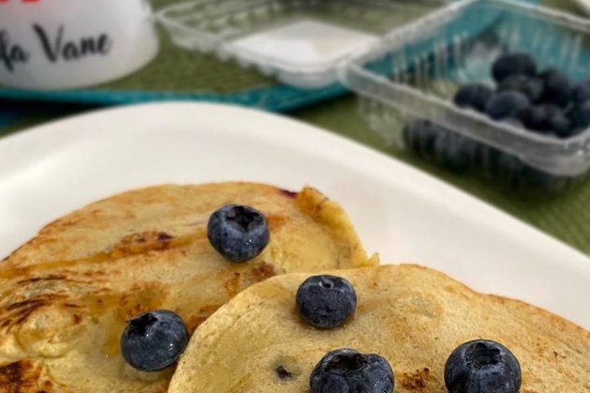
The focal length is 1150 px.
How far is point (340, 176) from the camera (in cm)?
34.9
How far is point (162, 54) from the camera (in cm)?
44.3
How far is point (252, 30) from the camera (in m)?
0.46
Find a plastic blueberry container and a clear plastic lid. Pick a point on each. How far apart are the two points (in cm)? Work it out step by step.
Plastic blueberry container: pixel (471, 54), depth ≈ 45.3 cm
Clear plastic lid: pixel (295, 25), depth ≈ 47.0 cm
Gap in the image plane ≈ 7.2 cm
Depth gap = 47.0 - 45.3 = 1.7 cm
Straight-line distance = √(gap in the image plane² + depth gap²) = √(7.2² + 1.7²) = 7.4 cm
